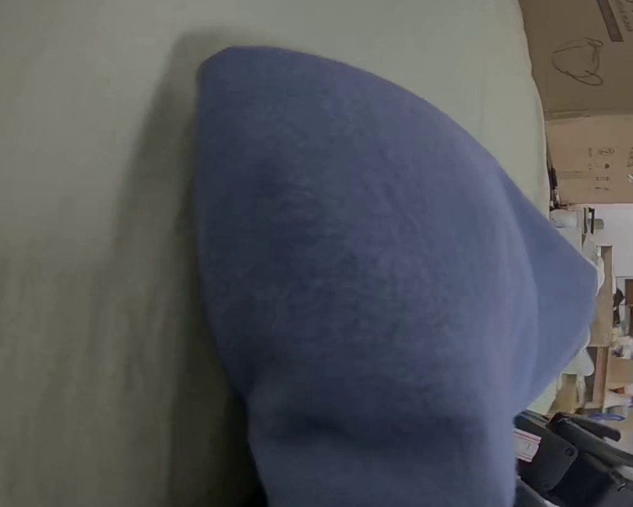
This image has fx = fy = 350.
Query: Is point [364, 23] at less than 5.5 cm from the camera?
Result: no
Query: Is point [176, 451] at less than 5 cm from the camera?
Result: no
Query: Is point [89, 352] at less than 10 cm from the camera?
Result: yes
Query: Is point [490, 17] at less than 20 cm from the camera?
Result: no
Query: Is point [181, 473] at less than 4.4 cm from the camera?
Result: no
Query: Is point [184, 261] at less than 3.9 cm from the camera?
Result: no
